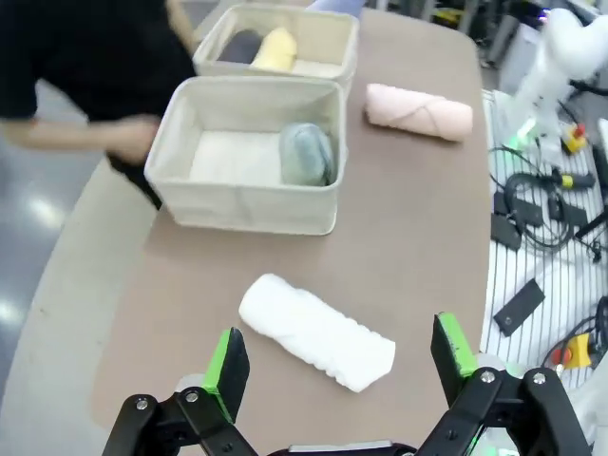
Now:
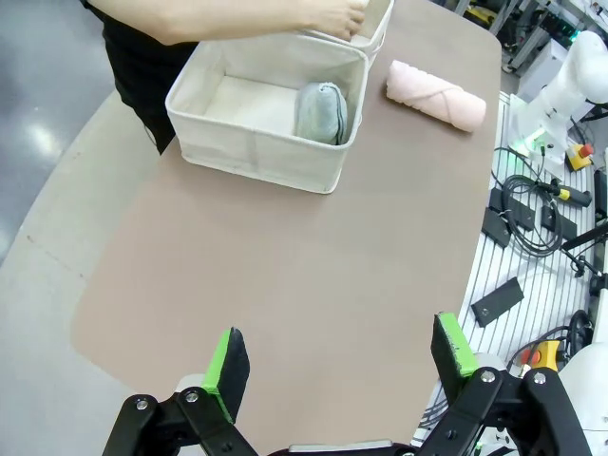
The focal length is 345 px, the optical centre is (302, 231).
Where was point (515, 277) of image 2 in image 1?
[533, 279]
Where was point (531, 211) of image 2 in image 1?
[537, 207]
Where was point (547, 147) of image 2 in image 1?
[541, 137]
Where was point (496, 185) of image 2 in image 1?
[498, 188]
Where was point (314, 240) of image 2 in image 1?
[320, 285]
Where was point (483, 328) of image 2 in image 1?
[508, 337]
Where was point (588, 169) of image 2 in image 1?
[586, 149]
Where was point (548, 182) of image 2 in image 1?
[549, 173]
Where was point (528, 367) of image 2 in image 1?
[560, 366]
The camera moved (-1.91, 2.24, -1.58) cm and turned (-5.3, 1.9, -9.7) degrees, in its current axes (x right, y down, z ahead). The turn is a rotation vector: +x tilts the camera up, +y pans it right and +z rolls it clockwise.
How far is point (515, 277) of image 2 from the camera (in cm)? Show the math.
Match in image 1: (533, 279)
Lens distortion: too large to triangulate
Estimated depth ≈ 72.1 cm
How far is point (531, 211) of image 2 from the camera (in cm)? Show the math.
Match in image 1: (537, 207)
Lens distortion: too large to triangulate
Estimated depth ≈ 78.1 cm
